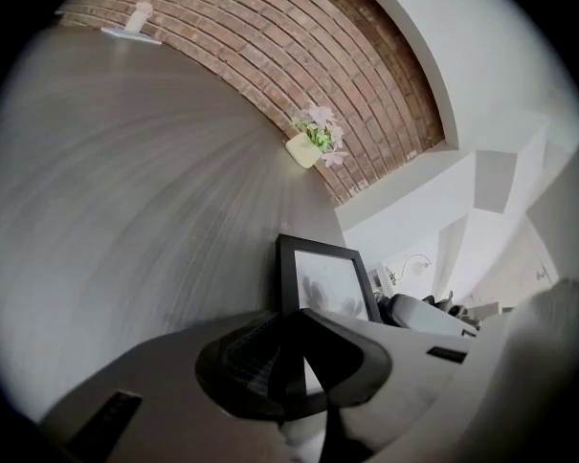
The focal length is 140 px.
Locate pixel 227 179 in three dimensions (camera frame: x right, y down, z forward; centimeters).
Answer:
(-6.5, -5.5, 14.0)

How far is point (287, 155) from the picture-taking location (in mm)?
390

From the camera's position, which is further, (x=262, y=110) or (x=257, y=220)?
(x=262, y=110)

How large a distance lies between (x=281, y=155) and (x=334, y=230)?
0.757 feet

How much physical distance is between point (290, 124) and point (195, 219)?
0.616m

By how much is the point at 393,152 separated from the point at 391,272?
111.9 cm

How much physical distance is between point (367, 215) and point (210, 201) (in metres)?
0.677

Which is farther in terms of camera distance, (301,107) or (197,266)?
(301,107)

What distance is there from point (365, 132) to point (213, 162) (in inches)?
26.50

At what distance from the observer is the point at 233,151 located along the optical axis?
0.176 meters

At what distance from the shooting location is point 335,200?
0.776 metres

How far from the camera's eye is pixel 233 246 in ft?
0.352

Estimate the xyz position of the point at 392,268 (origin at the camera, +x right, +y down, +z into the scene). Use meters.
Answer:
(1.007, 0.354, 1.206)

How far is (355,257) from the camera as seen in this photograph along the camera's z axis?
15.4 cm

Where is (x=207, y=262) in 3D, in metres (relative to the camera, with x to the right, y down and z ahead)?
(-0.053, 0.020, 0.085)

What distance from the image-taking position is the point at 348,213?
2.368ft

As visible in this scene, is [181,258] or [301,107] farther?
[301,107]

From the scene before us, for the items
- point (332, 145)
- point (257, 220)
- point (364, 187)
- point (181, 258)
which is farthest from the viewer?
point (364, 187)

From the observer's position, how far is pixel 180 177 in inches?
3.79

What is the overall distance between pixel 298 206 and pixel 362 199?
0.595m

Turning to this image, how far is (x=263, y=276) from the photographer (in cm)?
11.5

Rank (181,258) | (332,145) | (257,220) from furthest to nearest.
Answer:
(332,145)
(257,220)
(181,258)

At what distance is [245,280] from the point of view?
0.101 metres
